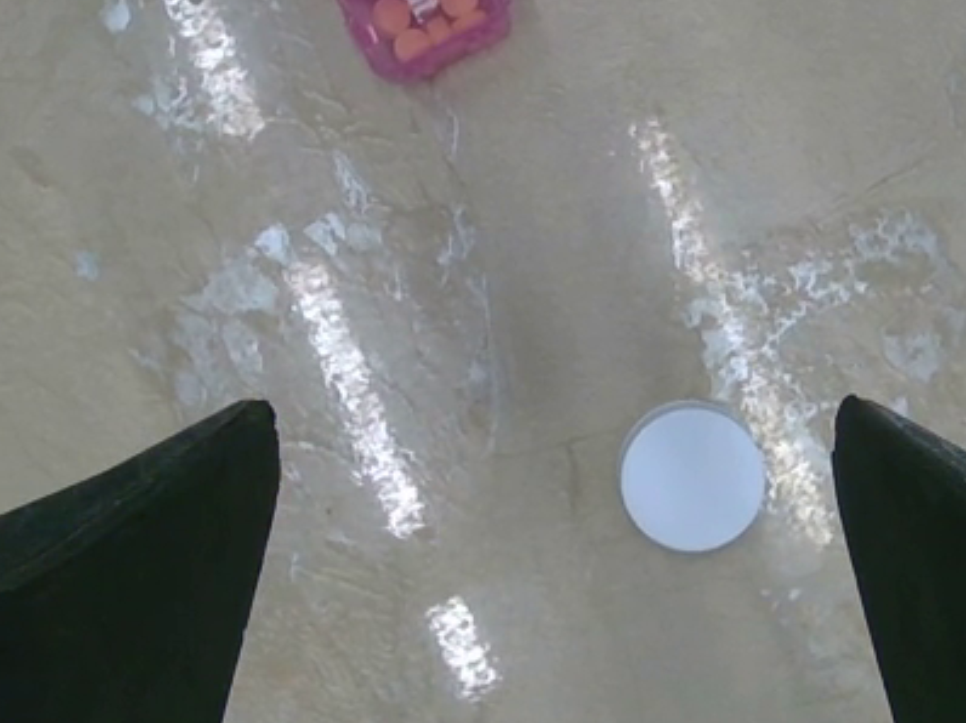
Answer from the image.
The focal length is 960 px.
Not the length, the width: how wide is the small white round disc, in millimetres? Answer in JSON.
Answer: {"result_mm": 39}
Give me the range from the camera to the small white round disc. I need it in millimetres. Answer in JSON.
Answer: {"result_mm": 254}
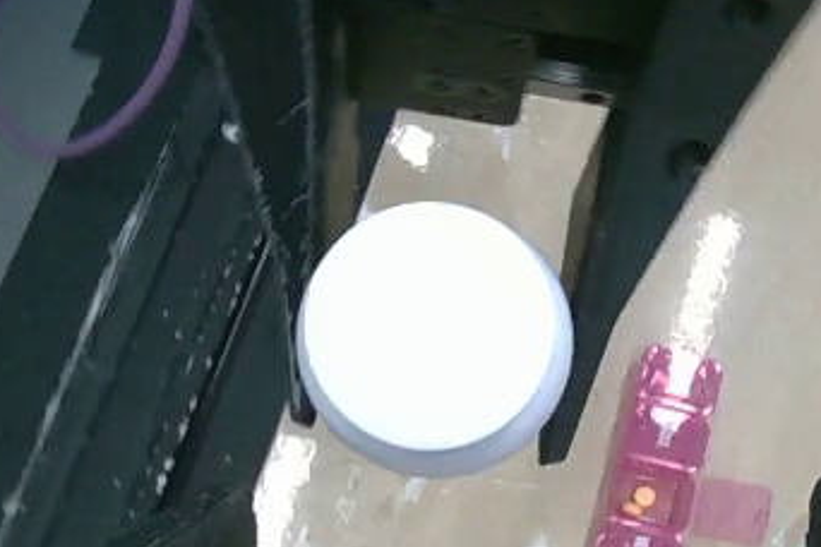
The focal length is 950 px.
Not the length, the width: how wide is the bottle, in millimetres? Answer in JSON.
Answer: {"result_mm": 43}
Give me the range from the camera to the bottle. I need it in millimetres. Answer in JSON.
Answer: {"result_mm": 147}
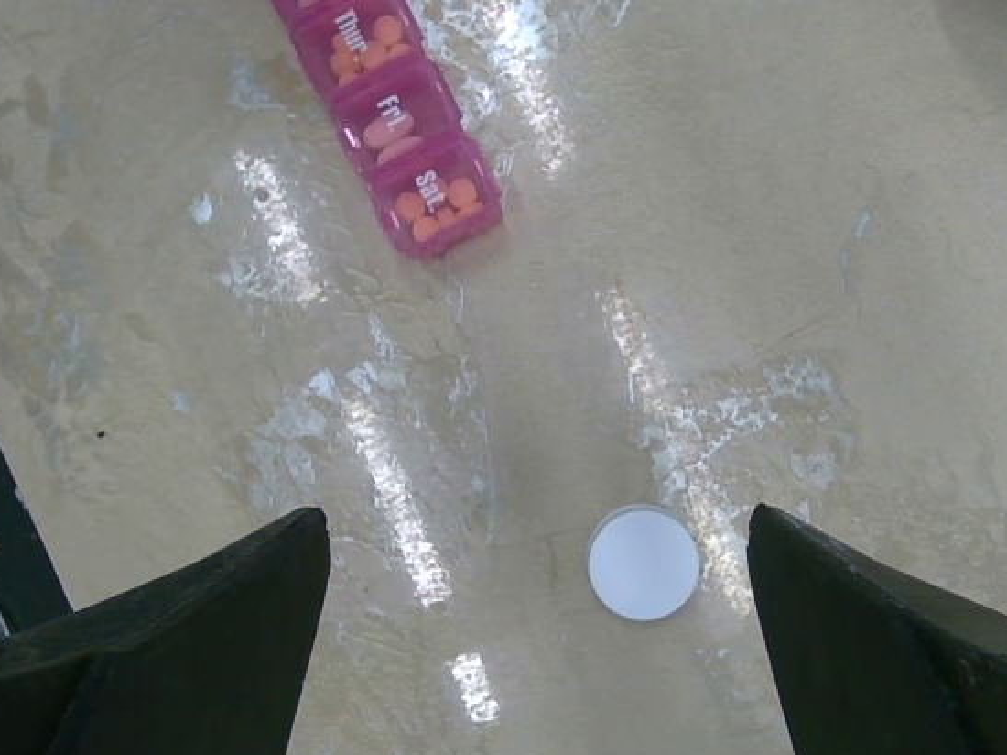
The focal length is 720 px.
Not the length, the width: how wide is the round white cap, in millimetres? Answer in JSON.
Answer: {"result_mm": 39}
Give me the range from the camera to the round white cap. I need it in millimetres. Answer in JSON.
Answer: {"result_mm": 250}
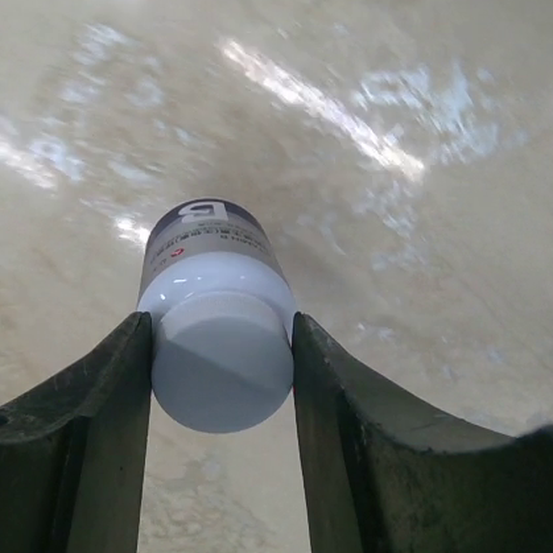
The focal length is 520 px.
Not the length, the width: how wide is the small white bottle, in millimetres? Answer in JSON.
Answer: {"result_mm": 41}
Give me the range from the camera to the small white bottle. I need it in millimetres. Answer in JSON.
Answer: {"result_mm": 150}
